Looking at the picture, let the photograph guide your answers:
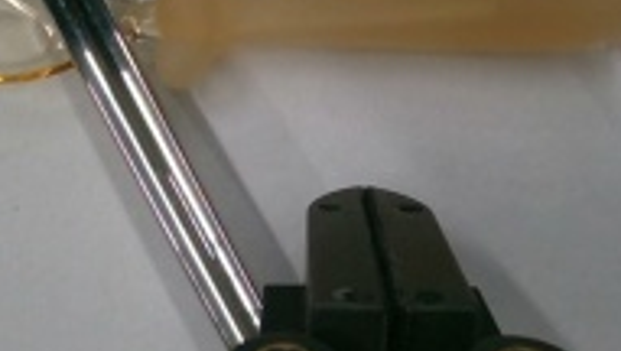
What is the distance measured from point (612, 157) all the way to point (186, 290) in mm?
71

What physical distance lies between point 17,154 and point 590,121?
96mm

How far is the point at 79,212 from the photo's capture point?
0.117 m

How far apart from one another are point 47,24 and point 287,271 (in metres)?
0.067

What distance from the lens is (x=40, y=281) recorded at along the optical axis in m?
0.114

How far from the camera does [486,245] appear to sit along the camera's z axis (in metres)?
0.111

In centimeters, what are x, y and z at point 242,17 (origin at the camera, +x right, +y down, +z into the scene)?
(-1.1, -2.6, 11.8)

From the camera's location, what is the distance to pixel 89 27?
124 mm

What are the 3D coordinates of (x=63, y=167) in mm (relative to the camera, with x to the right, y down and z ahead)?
(-42, -1, 120)

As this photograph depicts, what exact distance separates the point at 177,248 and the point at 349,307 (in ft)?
0.162

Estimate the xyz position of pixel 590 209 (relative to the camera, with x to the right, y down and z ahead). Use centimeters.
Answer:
(4.4, 0.5, 11.2)

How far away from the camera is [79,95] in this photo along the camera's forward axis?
0.123 meters

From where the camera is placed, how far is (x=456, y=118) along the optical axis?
0.118 m

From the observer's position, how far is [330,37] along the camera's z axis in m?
0.116

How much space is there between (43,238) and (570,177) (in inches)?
3.40

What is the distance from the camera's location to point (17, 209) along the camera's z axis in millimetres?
118

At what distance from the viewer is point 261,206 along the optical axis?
0.116 meters

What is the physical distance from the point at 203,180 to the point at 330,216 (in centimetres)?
3.5
